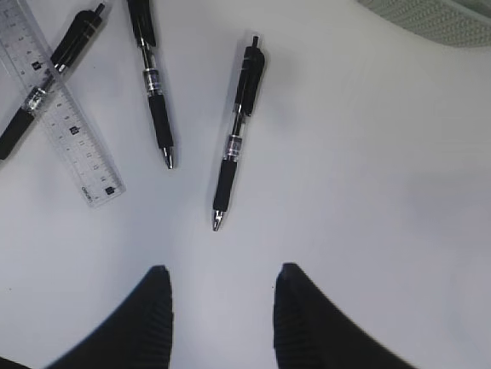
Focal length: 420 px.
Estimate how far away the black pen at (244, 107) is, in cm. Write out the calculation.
Real span: about 14.4 cm
Edge pixels: (219, 227), (259, 39)
Span in pixels = sqrt((259 - 219)^2 + (227 - 39)^2) = 192 px
Depth = focal length * real span / span in pixels = 420 * 14.4 / 192 = 31.5 cm
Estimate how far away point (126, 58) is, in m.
0.309
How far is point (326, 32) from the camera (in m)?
0.317
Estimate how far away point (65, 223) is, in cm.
31.2
